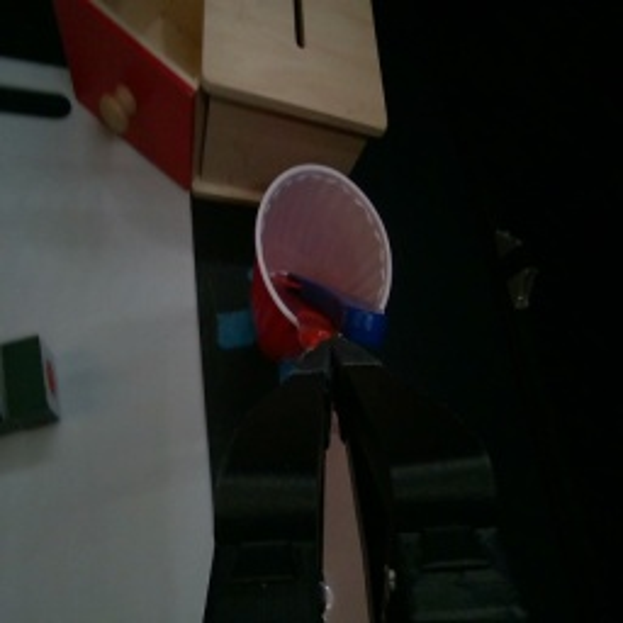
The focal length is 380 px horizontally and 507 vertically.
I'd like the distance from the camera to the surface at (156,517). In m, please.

0.260 m

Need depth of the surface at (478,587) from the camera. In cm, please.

6.4 cm

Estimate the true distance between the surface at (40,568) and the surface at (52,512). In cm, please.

2.4 cm

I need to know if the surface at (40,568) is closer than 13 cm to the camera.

no

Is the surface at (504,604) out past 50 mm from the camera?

yes

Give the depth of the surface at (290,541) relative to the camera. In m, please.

0.071 m

